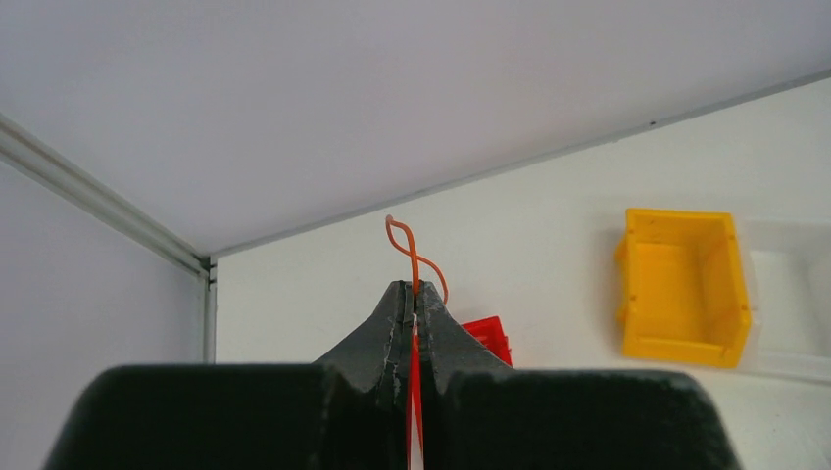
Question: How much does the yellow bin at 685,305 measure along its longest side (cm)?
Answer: 18.4 centimeters

